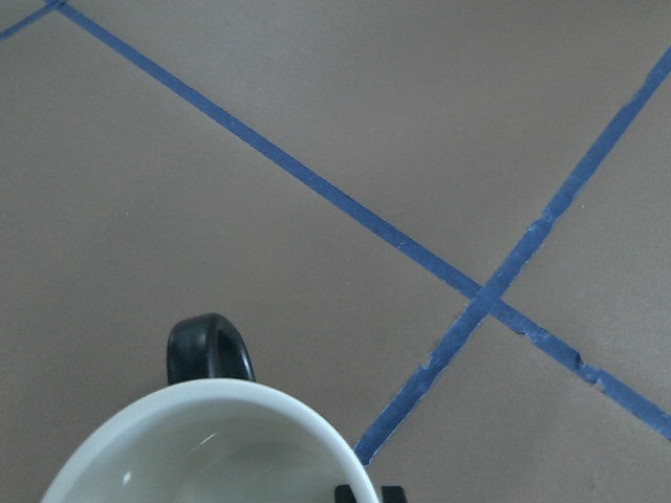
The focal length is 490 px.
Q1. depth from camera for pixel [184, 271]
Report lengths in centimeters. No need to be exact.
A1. roughly 26 centimeters

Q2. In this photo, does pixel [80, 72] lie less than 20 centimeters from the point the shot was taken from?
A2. nope

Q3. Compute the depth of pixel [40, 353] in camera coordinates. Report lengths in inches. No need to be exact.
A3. roughly 10 inches

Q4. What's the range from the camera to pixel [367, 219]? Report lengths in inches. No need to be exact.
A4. roughly 11 inches

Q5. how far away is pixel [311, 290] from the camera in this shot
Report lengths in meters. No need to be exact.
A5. roughly 0.25 meters

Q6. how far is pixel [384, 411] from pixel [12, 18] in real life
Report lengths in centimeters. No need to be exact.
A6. roughly 41 centimeters

